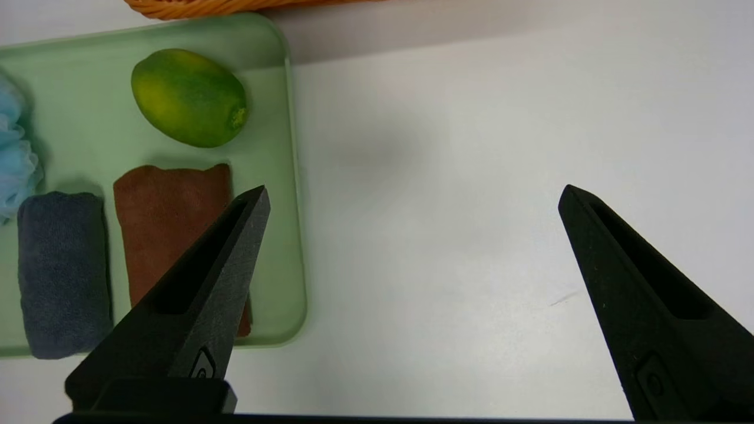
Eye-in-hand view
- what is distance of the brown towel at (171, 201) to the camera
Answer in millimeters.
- Around 274 millimeters.
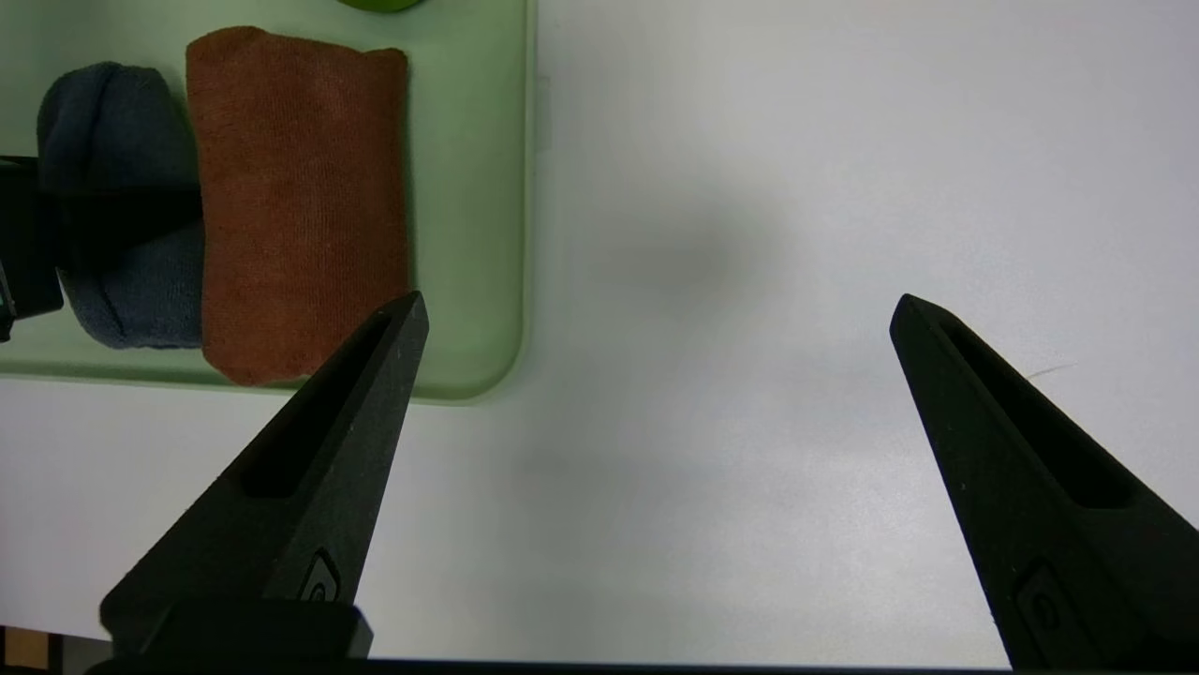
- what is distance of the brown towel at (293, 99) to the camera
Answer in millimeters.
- Around 228 millimeters.
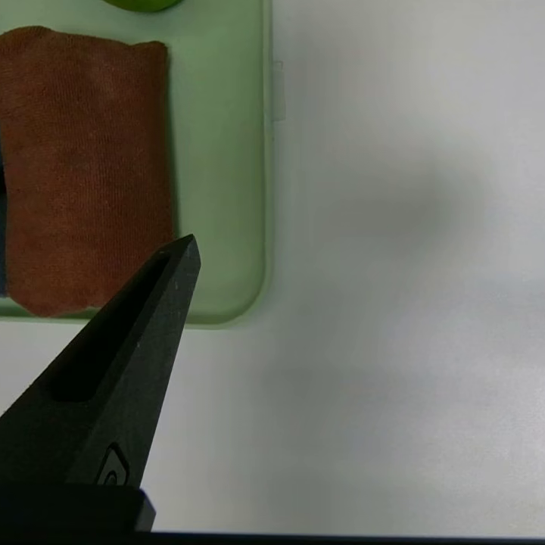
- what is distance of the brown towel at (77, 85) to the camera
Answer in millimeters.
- Around 229 millimeters.
